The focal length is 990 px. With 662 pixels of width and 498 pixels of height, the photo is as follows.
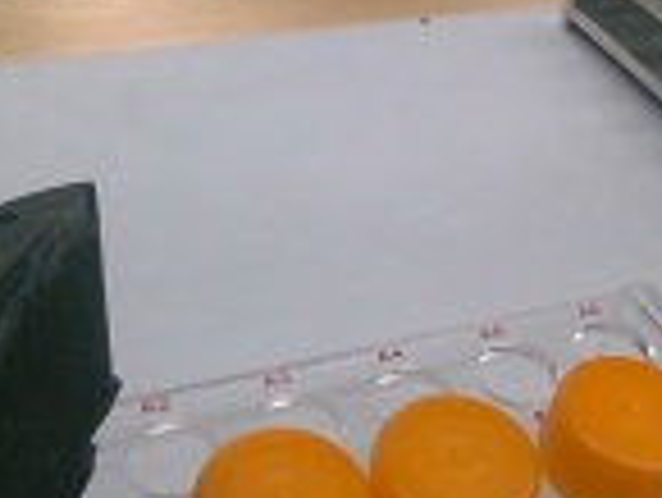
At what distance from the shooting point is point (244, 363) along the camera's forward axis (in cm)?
29.3

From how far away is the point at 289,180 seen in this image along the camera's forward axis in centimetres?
36.3

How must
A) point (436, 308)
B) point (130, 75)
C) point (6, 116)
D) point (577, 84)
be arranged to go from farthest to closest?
point (577, 84), point (130, 75), point (6, 116), point (436, 308)

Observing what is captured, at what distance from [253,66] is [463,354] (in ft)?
0.80

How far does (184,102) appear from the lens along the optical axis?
39.6 cm

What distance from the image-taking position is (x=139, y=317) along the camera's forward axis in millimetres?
303

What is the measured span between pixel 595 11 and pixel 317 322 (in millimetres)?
234

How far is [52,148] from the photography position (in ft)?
1.20

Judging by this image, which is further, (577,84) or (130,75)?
(577,84)

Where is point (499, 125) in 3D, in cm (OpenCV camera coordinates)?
(7.0, -5.1, 40.6)

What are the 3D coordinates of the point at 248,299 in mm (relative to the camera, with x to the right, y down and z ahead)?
(-26, 16, 313)

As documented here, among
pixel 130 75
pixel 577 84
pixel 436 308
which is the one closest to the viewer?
pixel 436 308

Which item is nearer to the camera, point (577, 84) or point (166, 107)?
point (166, 107)

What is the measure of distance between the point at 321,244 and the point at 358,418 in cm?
15.0

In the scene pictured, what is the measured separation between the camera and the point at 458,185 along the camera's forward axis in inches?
14.63

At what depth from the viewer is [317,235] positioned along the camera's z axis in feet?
1.12

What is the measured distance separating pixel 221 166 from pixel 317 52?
9.8cm

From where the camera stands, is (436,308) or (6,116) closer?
(436,308)

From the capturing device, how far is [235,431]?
7.32 inches

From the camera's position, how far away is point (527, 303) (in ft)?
1.07

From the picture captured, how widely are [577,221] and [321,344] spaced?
118mm

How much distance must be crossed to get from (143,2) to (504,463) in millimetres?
419

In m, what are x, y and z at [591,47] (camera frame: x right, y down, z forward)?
(0.124, -0.096, 0.467)
